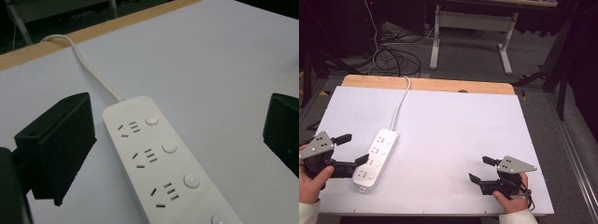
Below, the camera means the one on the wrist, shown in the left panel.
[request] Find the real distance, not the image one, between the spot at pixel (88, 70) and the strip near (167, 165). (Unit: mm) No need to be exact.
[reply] ~238 mm.
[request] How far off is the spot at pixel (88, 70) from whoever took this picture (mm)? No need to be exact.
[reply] ~361 mm.
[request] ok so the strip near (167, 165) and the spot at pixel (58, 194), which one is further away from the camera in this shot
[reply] The strip near (167, 165).
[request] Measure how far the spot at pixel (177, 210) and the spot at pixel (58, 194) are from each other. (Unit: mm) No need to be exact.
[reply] ~126 mm.
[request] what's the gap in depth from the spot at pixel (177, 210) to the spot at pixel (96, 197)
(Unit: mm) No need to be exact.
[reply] ~41 mm.
